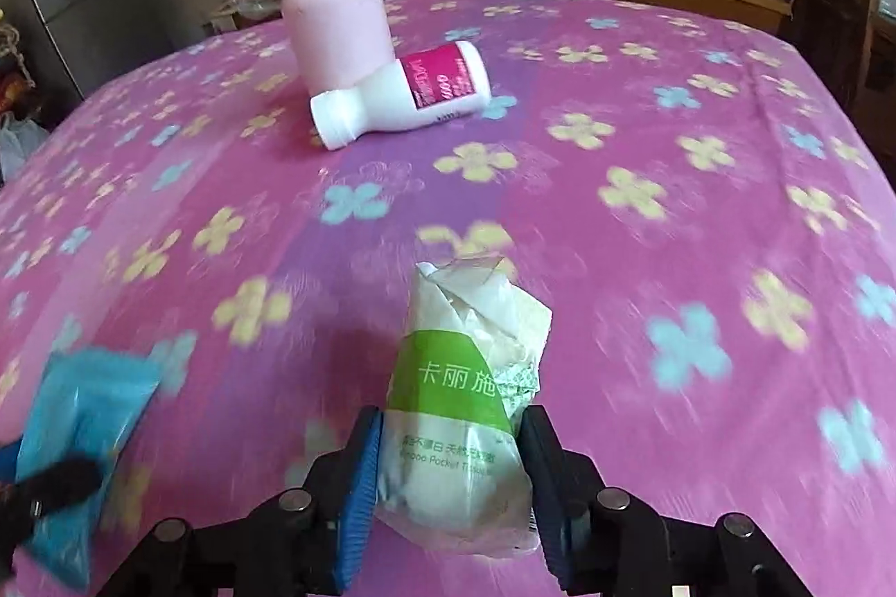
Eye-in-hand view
Tell which is farther away: the pink bottle at <334, 11> or the green-and-white tissue pack at <453, 483>. Answer in a sentence.
I'd go with the pink bottle.
Looking at the picture, what's the actual width of the green-and-white tissue pack at <453, 483>, in millimeters? Answer in a sentence.
I'd estimate 36 millimetres.
